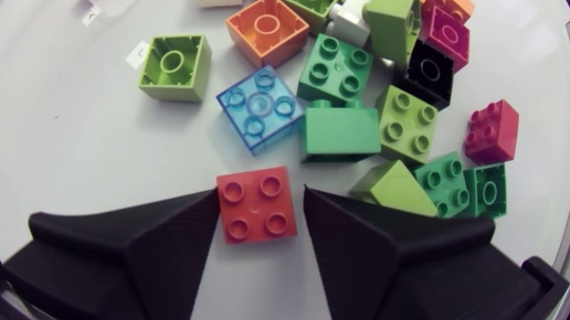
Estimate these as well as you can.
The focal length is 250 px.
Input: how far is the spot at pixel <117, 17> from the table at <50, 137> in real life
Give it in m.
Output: That's roughly 0.108 m.
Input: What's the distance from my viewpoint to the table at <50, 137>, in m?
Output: Its depth is about 0.125 m.
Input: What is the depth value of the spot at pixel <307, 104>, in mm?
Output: That's 130 mm.
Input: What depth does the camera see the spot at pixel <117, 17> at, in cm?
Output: Approximately 13.7 cm.
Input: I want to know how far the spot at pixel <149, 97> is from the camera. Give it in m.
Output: The depth is 0.130 m.
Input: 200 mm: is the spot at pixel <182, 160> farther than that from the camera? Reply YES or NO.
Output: NO
